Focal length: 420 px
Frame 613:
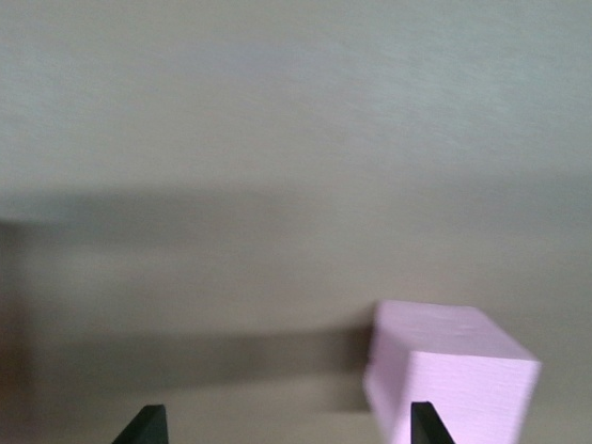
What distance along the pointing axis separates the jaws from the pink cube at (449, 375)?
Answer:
1.9 centimeters
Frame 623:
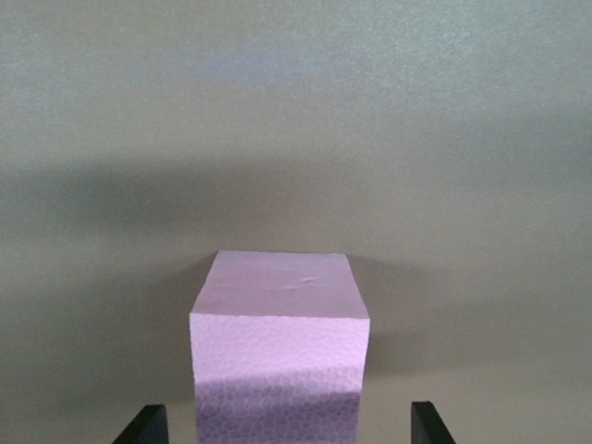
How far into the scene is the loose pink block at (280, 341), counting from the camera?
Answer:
13.4 centimeters
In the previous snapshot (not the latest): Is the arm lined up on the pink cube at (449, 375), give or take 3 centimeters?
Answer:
no
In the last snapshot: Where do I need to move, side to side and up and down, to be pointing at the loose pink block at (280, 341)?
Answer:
left 0.2 centimeters, up 3.6 centimeters
